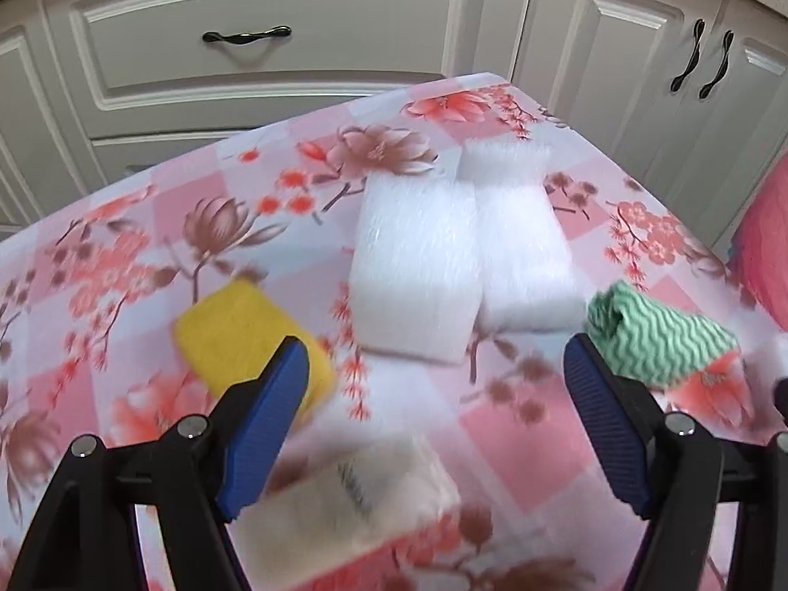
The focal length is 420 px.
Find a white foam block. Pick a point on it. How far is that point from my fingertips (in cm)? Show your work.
Where the fingertips would meet: at (436, 344), depth ≈ 13.1 cm
White foam block: at (415, 271), depth ≈ 15.8 cm
Forward = object depth - fingertip depth = 15.8 - 13.1 = 2.7 cm
Right of the fingertips ≈ -0.8 cm
Down from the fingertips ≈ -2.1 cm
Distance = √(forward² + right² + down²) = √(2.7² + (-0.8)² + (-2.1)²) = 3.5 cm
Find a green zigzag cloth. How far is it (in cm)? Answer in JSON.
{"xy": [655, 345], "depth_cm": 16.4}
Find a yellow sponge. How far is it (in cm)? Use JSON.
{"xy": [228, 335], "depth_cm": 15.8}
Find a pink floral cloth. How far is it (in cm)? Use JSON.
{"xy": [168, 232], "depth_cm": 22.8}
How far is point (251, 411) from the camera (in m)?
0.08
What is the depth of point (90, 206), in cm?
23.5
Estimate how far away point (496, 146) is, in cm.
21.7
